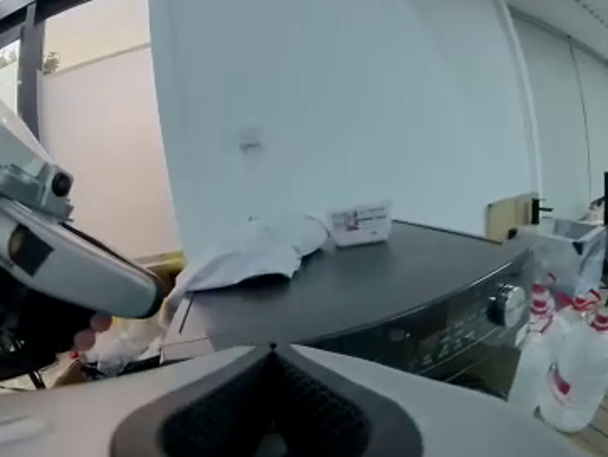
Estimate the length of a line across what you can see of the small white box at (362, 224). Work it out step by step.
Real span ~ 13.5 cm
Edges: (330, 230), (389, 220)
Span in pixels = sqrt((389 - 330)**2 + (230 - 220)**2) = 60 px
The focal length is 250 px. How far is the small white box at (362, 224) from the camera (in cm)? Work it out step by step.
Distance from the camera = focal length * real span / span in pixels = 250 * 13.5 / 60 = 56.2 cm
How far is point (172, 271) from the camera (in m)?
1.16
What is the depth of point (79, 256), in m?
0.10
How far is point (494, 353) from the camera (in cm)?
30.6
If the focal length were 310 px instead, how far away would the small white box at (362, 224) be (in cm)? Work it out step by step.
Distance from the camera = focal length * real span / span in pixels = 310 * 13.5 / 60 = 69.8 cm
